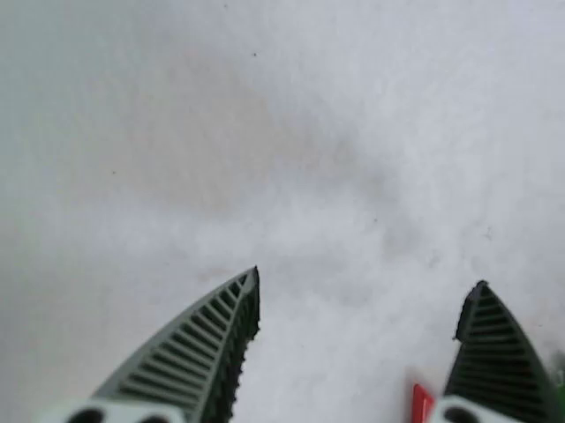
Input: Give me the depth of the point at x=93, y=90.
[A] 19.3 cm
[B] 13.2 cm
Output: B
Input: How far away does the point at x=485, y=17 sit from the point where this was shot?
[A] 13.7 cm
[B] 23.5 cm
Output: A
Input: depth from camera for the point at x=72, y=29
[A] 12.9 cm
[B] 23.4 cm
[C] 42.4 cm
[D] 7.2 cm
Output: A
